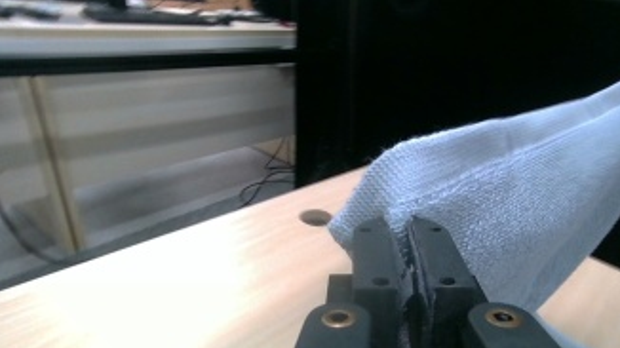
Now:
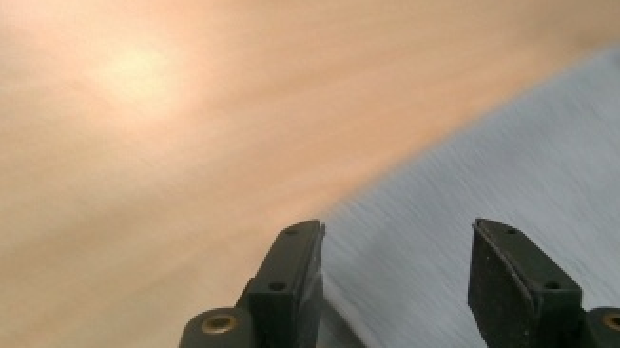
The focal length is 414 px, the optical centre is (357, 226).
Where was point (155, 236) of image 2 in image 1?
out of view
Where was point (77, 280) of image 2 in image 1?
out of view
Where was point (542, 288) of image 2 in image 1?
on the gripper
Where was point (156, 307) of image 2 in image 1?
out of view
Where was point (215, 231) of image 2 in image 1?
out of view
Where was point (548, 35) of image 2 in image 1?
hidden
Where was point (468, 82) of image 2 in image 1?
out of view
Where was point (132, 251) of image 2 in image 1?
out of view
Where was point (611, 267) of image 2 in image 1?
out of view
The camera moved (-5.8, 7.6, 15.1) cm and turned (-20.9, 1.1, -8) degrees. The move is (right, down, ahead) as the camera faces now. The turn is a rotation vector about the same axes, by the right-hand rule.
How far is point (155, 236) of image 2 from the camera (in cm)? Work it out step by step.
In image 1: out of view, so can't triangulate
Depth by eye: about 15.5 cm
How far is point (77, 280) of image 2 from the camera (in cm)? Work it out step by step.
In image 1: out of view, so can't triangulate
Depth by eye: about 13.8 cm
